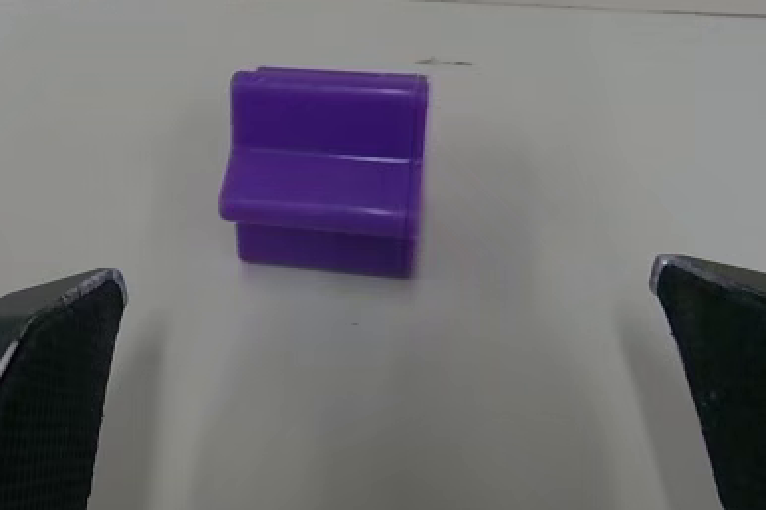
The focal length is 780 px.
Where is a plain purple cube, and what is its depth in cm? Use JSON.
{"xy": [324, 175], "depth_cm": 12.1}
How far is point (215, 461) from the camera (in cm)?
10.9
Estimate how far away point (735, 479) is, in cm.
8.3
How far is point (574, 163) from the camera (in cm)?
14.2
